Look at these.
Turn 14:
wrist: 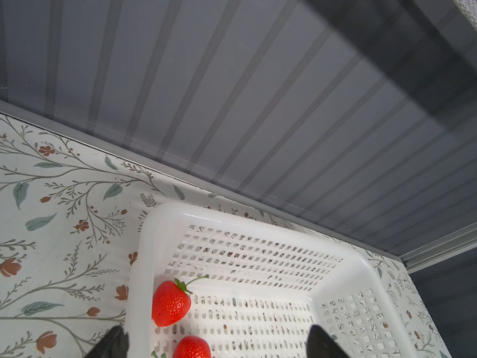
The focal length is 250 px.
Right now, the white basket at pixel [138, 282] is 10.3 centimetres from the gripper tips.
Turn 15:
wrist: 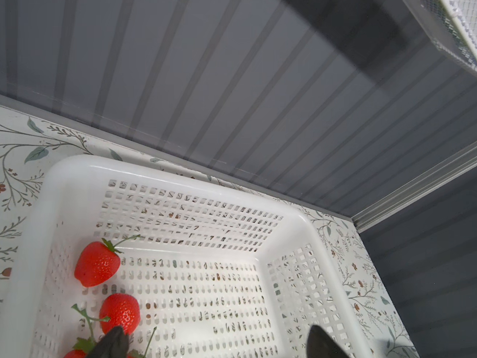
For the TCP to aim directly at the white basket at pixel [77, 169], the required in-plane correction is 12.1 centimetres left and 1.1 centimetres up.
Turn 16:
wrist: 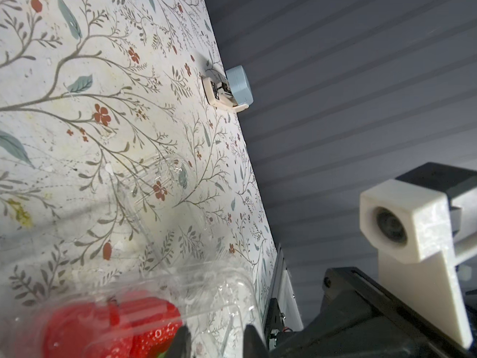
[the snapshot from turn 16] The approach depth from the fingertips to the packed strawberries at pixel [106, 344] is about 0.5 centimetres.
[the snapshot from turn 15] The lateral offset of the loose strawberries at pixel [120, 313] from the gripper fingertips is 8.9 centimetres left.
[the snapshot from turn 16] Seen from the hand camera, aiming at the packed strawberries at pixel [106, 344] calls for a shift down.
